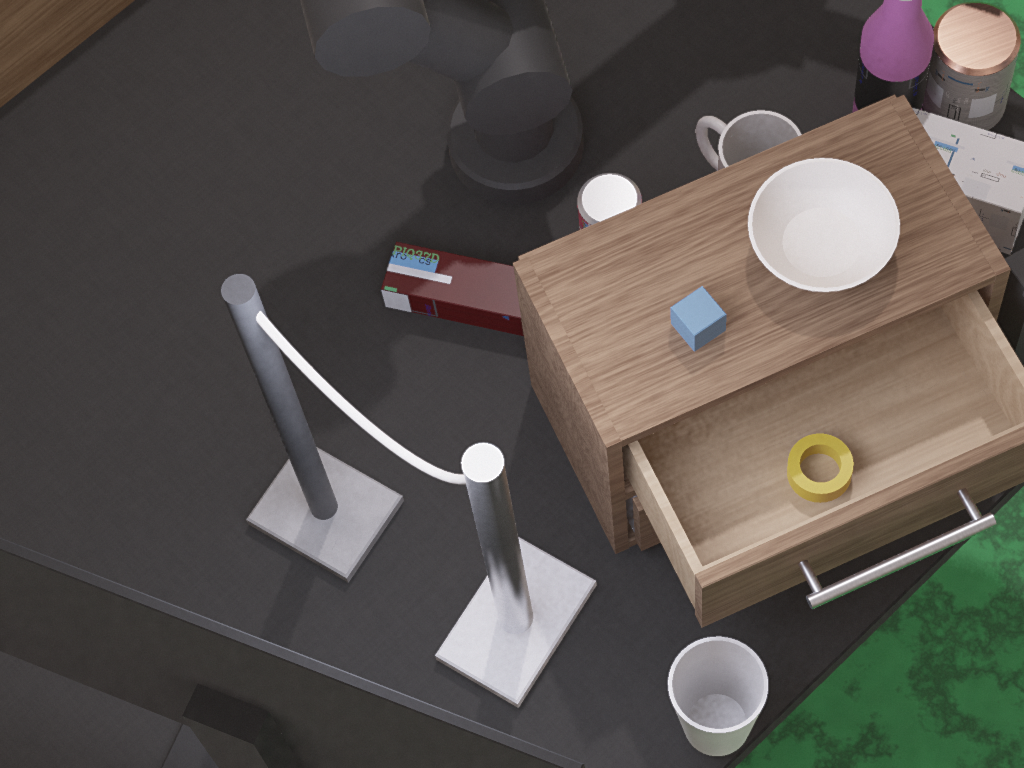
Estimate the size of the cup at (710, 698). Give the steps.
Real size ≈ 8.9 cm
Opposite edges: (689, 741), (740, 642)
Size in the image = √((740 − 689)² + (741 − 642)²) = 111 px
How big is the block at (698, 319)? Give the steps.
Real size ≈ 3.8 cm
Opposite edges: (684, 298), (712, 339)
Size in the image = √((712 − 684)² + (339 − 298)²) = 50 px
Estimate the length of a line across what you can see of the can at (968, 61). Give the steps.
Real size ≈ 7.2 cm
Opposite edges: (932, 53), (1013, 73)
Size in the image = √((1013 − 932)² + (73 − 53)²) = 83 px
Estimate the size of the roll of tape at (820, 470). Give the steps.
Real size ≈ 5.4 cm
Opposite edges: (820, 434), (820, 502)
Size in the image = 502 − 434 = 68 px
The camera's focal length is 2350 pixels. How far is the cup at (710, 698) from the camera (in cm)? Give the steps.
Distance = focal length × real size / size in the image = 2350 × 8.9 / 111 = 188.4 cm
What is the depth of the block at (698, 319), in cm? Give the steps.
Distance = focal length × real size / size in the image = 2350 × 3.8 / 50 = 178.6 cm
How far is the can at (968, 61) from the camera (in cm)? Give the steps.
Distance = focal length × real size / size in the image = 2350 × 7.2 / 83 = 203.9 cm
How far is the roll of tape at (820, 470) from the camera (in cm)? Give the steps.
Distance = focal length × real size / size in the image = 2350 × 5.4 / 68 = 186.6 cm
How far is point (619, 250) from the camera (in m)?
1.803
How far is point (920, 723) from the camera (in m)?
2.519
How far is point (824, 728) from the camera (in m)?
2.525
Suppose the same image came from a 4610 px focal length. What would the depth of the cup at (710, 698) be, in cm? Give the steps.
Distance = focal length × real size / size in the image = 4610 × 8.9 / 111 = 369.6 cm
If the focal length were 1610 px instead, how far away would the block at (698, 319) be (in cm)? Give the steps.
Distance = focal length × real size / size in the image = 1610 × 3.8 / 50 = 122.4 cm
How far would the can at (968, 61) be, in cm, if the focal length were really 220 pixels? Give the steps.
Distance = focal length × real size / size in the image = 220 × 7.2 / 83 = 19.1 cm
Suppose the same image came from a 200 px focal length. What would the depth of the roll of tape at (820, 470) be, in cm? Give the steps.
Distance = focal length × real size / size in the image = 200 × 5.4 / 68 = 15.9 cm
